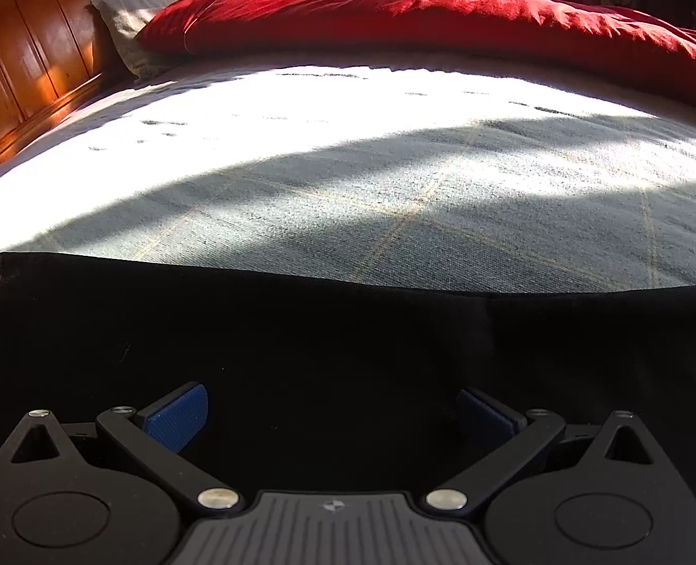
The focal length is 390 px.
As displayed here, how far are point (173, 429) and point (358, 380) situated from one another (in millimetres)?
85

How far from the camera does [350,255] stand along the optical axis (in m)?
0.226

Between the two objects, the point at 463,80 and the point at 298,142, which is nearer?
the point at 298,142

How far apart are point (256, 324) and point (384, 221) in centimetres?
10.6

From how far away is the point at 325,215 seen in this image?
0.843ft

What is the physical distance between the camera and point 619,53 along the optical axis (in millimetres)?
391

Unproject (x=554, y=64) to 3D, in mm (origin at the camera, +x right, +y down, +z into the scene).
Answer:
(316, -336, 460)

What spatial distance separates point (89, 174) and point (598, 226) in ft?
1.784

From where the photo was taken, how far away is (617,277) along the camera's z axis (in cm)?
18.4

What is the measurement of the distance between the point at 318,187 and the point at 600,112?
1.141 ft

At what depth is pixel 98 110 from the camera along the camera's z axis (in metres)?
0.708

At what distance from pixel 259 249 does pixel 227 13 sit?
0.802 meters

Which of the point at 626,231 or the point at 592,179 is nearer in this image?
the point at 626,231

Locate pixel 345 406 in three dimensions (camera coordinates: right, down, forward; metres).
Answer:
(-0.001, 0.052, 0.156)

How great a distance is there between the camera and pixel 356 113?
1.269 feet

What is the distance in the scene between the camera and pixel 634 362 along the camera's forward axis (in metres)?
0.142

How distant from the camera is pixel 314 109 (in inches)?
16.21

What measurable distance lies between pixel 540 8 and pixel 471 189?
488 mm

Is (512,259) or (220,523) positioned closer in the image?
(220,523)

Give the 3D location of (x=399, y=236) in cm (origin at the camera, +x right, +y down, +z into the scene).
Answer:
(3.1, -2.8, 23.2)

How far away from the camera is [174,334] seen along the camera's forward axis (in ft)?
0.630

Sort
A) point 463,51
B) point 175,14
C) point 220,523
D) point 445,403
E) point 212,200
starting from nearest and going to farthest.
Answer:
point 220,523 < point 445,403 < point 212,200 < point 463,51 < point 175,14

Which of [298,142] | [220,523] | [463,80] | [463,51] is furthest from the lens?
[463,51]
